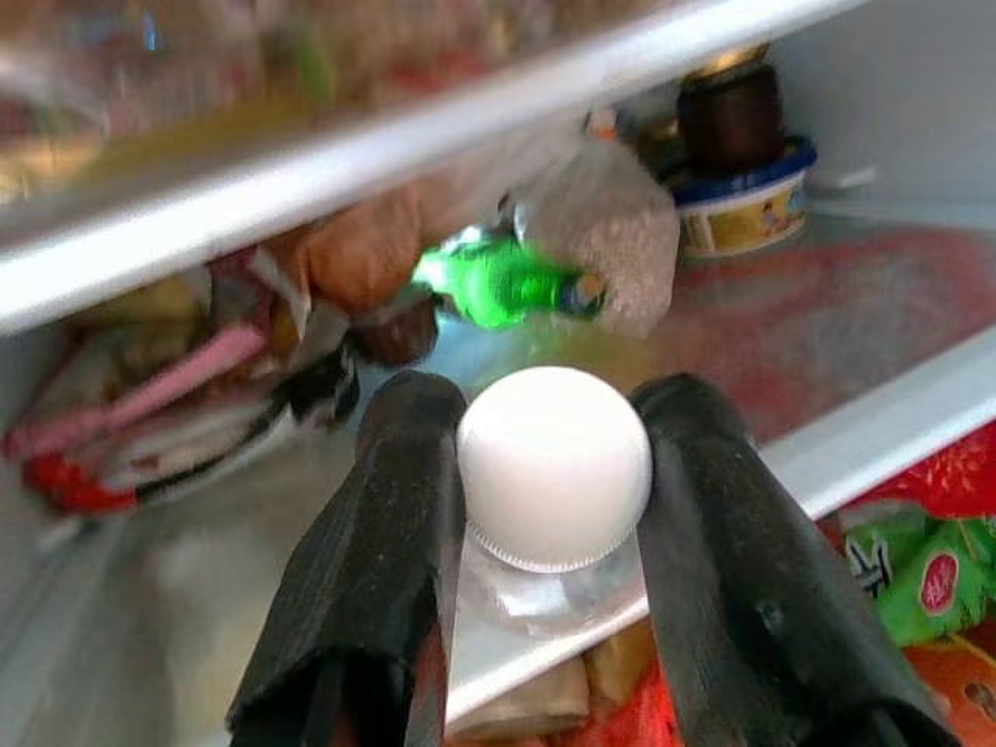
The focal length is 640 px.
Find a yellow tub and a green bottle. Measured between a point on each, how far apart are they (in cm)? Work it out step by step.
Yellow tub: at (746, 209), depth ≈ 42.0 cm
Green bottle: at (508, 282), depth ≈ 43.2 cm
Difference across the image ≈ 16.5 cm
Depth difference = 43.2 - 42.0 = 1.2 cm
Straight-line distance = √(difference across the image² + depth difference²) = √(16.5² + 1.2²) = 16.5 cm
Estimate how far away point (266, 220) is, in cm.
12.5
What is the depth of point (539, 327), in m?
0.441
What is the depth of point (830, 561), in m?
0.063
